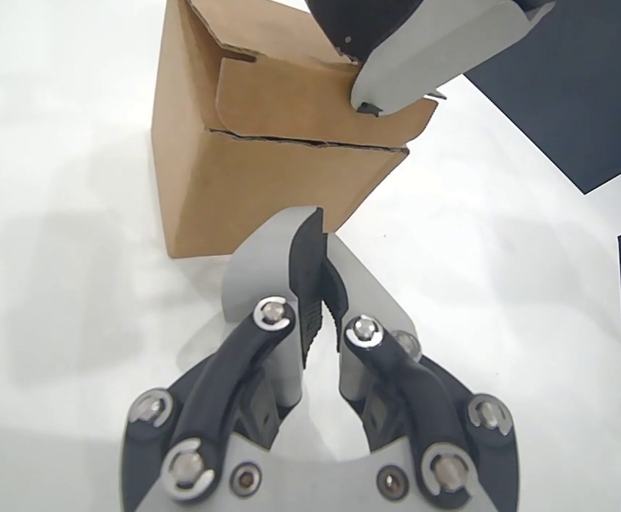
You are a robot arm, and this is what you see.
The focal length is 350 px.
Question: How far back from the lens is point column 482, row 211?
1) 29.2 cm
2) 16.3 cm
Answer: 1)

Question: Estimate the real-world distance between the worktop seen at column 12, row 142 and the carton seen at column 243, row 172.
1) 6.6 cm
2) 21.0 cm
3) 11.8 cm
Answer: 3)

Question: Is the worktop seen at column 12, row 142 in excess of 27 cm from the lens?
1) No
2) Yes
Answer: 1)

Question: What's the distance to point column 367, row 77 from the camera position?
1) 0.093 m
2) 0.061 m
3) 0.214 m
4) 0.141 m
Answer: 1)

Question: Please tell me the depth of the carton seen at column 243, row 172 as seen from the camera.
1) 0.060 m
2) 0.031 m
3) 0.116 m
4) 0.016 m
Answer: 3)

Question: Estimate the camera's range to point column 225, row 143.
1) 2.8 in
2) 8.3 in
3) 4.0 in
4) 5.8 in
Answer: 3)

